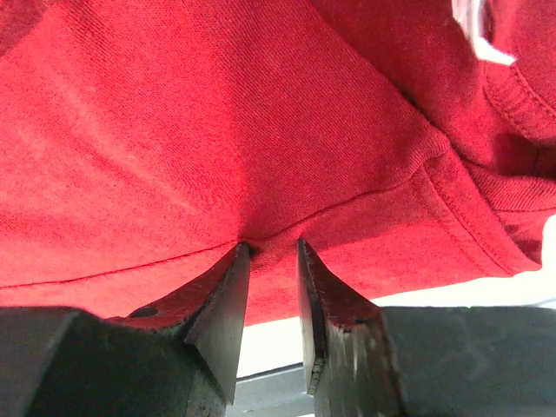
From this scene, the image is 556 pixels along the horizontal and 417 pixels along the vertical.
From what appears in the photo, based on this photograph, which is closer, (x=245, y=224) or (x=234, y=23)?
(x=234, y=23)

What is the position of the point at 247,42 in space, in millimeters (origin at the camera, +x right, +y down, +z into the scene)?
(-10, -43, 89)

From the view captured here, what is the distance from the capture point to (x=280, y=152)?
0.11m

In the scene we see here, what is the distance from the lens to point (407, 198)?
0.13m

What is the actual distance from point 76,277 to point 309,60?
14.5 cm

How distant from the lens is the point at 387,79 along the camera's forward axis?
0.10 m

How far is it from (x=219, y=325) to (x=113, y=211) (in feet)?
0.24

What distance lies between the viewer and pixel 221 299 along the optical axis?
0.285 ft

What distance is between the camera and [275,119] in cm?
10.6

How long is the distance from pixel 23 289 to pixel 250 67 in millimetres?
159

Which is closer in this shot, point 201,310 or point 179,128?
point 201,310

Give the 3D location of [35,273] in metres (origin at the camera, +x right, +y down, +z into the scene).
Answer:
(-0.115, 0.031, 0.155)

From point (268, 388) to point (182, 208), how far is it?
0.724 feet

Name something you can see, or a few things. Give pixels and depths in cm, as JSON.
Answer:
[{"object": "red cloth", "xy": [217, 130], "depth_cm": 10.8}]

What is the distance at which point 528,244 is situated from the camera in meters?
0.15

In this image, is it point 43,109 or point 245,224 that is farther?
point 245,224

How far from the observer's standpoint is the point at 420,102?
0.10m

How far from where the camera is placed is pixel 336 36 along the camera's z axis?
0.294 ft
